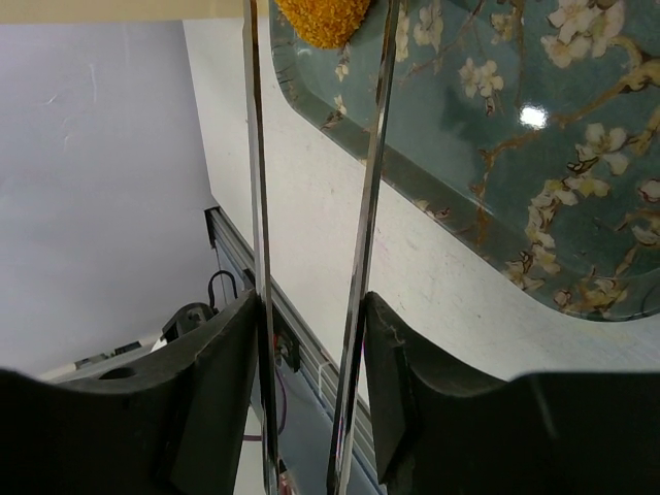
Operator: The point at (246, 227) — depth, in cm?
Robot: around 61.4 cm
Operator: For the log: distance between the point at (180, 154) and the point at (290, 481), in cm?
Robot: around 75.7 cm
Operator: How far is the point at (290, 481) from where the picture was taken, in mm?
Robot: around 928 mm
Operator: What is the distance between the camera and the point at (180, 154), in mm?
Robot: around 745 mm
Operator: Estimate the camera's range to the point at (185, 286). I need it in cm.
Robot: around 89.8 cm
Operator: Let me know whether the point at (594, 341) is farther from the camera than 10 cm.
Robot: yes
